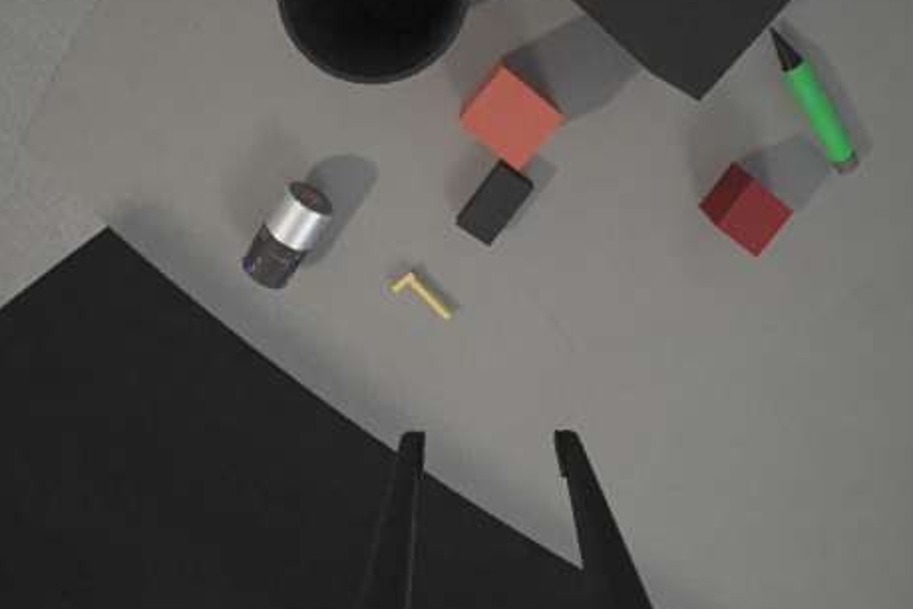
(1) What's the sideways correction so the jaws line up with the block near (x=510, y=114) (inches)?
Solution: It comes to 0.7 inches right.
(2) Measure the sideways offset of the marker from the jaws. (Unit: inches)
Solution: Approximately 8.2 inches right.
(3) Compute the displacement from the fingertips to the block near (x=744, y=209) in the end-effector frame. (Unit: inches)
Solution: You'd move 6.3 inches right, 0.0 inches up and 7.9 inches forward.
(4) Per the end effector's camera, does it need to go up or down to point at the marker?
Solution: It has to go up to point at the marker.
